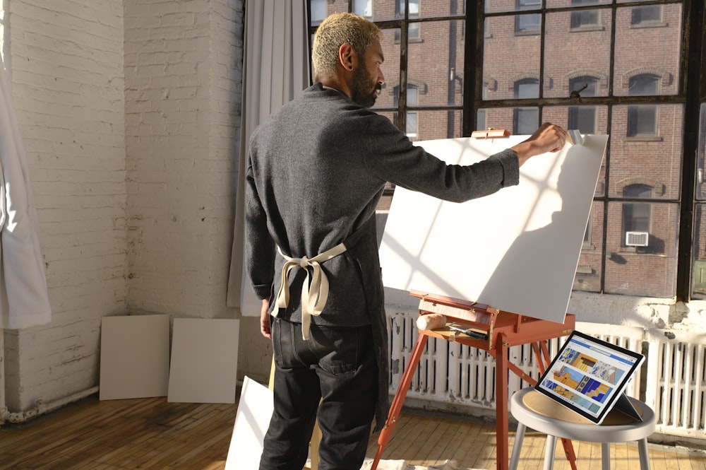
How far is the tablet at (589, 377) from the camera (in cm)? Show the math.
Edges: (608, 342), (570, 409)
Actual size ≈ 20.9 cm
Size in the image = √((608 − 570)² + (409 − 342)²) = 77 px
Focal length ≈ 650 px
Distance from the camera = focal length × actual size ÷ size in the image = 650 × 20.9 ÷ 77 = 176.4 cm
